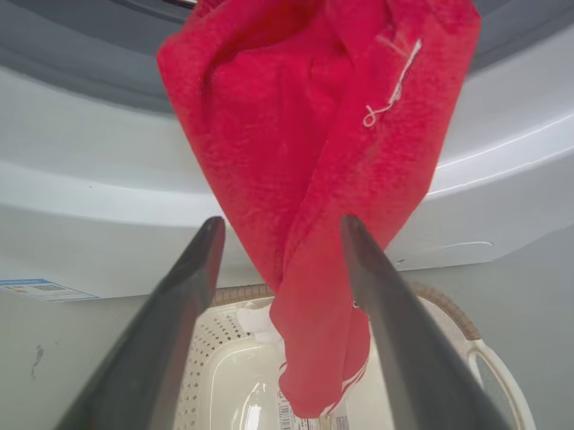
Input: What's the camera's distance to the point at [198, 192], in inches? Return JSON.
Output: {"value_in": 8.5}
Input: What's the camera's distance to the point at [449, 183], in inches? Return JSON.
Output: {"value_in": 8.1}
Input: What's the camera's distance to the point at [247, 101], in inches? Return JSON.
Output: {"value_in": 5.6}
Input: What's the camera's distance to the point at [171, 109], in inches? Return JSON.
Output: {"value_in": 6.0}
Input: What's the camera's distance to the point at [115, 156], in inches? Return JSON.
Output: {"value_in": 7.1}
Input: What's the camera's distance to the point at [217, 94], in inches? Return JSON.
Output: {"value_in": 5.5}
